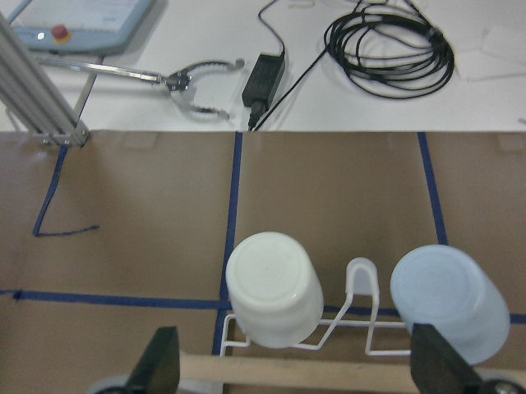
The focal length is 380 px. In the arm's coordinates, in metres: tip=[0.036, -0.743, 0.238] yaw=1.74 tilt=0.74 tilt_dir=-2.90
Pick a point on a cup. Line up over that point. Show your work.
Cup: at (273, 283)
Where the gripper would land: (295, 366)
Error right in the image ≈ -0.011 m
Error up in the image ≈ 0.053 m
Image right, in the arm's axes = (cos(yaw), sin(yaw)) = (cos(1.74), sin(1.74)) = (-0.168, 0.986)
Image up, in the arm's axes = (-sin(yaw), cos(yaw)) = (-0.986, -0.168)
Move = error right × image right + error up × image up = -0.011 × (-0.168, 0.986) + 0.053 × (-0.986, -0.168) = (-0.050, -0.020) m
Goal = tip + move = (0.036, -0.743) + (-0.050, -0.020) = (-0.014, -0.763) m
Distance to move = √((-0.050)² + (-0.020)²) = 0.054 m
Already lined up (within 0.02 m)? 0.054 ≥ 0.02, so no
